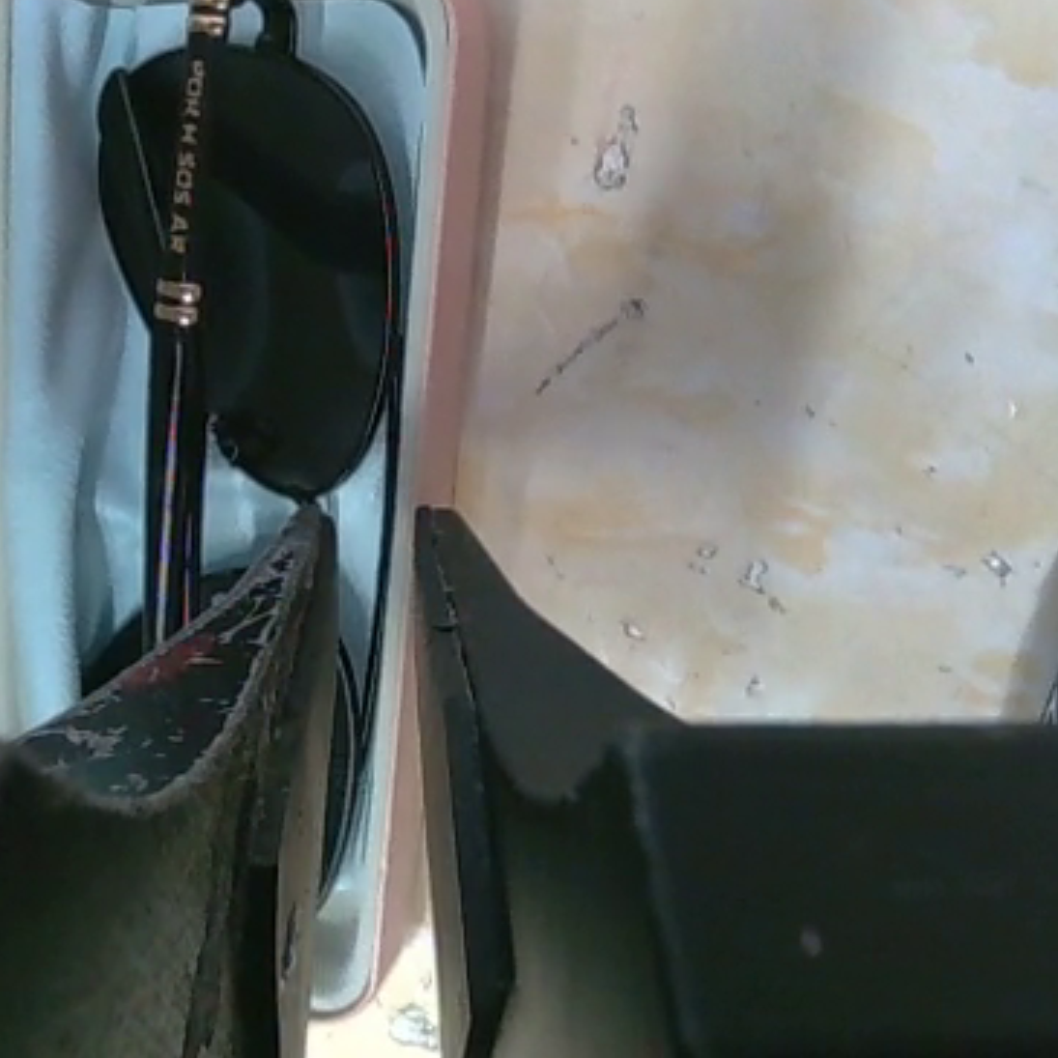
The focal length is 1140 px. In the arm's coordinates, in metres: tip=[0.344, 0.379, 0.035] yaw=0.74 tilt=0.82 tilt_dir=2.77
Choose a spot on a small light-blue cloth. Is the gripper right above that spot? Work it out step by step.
Small light-blue cloth: at (76, 334)
Spot straight below the gripper: (397, 518)
Offset right in the image ≈ -0.043 m
Offset up in the image ≈ 0.024 m
Image right, in the arm's axes = (cos(yaw), sin(yaw)) = (cos(0.74), sin(0.74)) = (0.738, 0.674)
Image up, in the arm's axes = (-sin(yaw), cos(yaw)) = (-0.674, 0.738)
Move = offset right × image right + offset up × image up = -0.043 × (0.738, 0.674) + 0.024 × (-0.674, 0.738) = (-0.048, -0.011) m
Target = tip + move = (0.344, 0.379) + (-0.048, -0.011) = (0.296, 0.368) m
Distance to move = √((-0.048)² + (-0.011)²) = 0.049 m
Lined up (within 0.02 m)? 0.049 ≥ 0.02, so no
